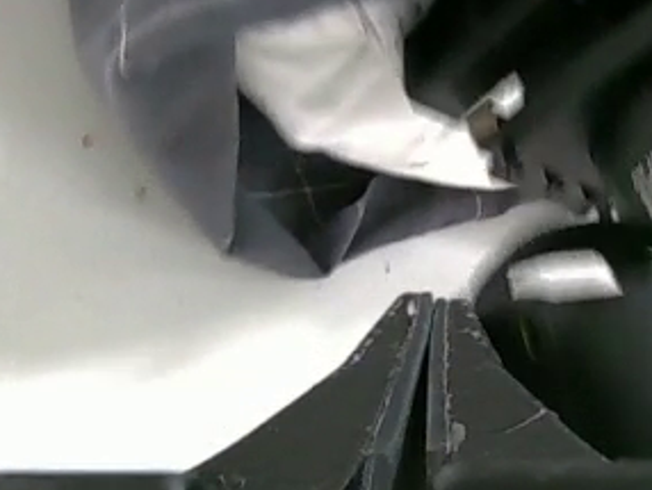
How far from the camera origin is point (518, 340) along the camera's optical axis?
4.97 inches

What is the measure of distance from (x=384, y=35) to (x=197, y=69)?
0.048m

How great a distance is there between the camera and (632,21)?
0.629ft

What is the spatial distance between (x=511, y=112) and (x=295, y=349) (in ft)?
0.584

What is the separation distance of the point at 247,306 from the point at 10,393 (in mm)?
96

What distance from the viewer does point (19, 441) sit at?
0.293 m

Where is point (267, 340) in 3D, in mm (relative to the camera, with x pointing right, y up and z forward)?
(-22, -38, 361)

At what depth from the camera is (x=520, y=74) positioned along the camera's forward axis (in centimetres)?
21.5

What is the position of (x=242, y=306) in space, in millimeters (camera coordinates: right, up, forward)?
(-31, -24, 360)

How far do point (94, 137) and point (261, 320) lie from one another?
94 mm

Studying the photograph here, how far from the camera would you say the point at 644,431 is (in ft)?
0.368

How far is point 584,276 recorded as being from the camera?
126 millimetres

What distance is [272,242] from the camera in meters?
0.356

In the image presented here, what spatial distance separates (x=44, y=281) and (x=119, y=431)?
5.6cm

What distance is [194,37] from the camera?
0.219m

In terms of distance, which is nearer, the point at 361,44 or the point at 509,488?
the point at 509,488

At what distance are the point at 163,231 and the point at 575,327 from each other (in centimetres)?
25.0

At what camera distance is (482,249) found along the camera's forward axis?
460mm

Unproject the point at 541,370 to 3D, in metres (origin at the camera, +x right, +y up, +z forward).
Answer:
(0.030, -0.018, 0.122)
